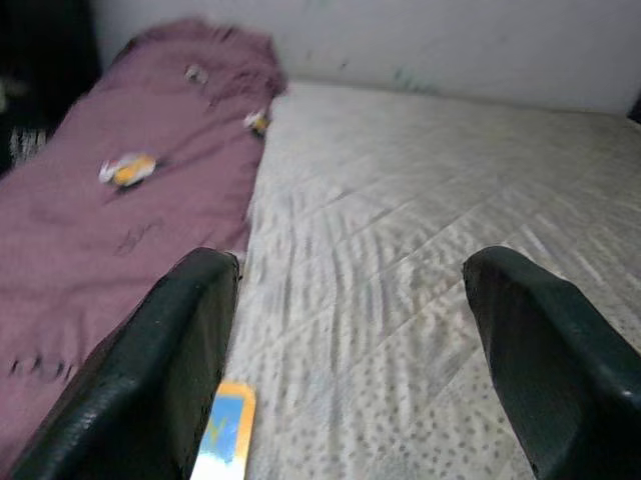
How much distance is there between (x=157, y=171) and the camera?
758mm

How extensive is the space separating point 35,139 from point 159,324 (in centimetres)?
123.5

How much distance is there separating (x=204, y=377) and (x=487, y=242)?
2.410 feet

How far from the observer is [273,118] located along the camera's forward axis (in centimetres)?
105.8

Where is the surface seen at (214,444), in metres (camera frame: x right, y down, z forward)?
(-0.103, 0.201, 0.392)

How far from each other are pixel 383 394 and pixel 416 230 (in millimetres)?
346

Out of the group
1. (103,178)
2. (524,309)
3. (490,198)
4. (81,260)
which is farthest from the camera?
(490,198)

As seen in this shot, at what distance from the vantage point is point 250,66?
44.97 inches

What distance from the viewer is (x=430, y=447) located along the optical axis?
1.428ft

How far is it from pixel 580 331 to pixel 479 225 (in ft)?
2.500

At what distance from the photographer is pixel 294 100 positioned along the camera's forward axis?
117.6 cm

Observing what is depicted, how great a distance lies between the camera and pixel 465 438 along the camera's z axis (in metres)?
0.447

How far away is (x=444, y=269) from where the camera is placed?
66.7cm

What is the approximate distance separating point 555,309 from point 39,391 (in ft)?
1.473

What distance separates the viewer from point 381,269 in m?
0.651

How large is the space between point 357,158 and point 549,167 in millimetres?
500

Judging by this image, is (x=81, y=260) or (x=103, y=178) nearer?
(x=81, y=260)

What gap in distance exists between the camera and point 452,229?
76.0 cm

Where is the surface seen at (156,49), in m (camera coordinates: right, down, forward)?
(-0.454, -0.517, 1.120)

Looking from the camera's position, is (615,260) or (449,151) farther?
(449,151)

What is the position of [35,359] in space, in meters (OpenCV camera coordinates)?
(-0.279, 0.120, 0.397)

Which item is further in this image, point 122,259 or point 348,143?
point 348,143

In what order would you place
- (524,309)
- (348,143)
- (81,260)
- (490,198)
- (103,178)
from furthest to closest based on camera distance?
1. (348,143)
2. (490,198)
3. (103,178)
4. (81,260)
5. (524,309)
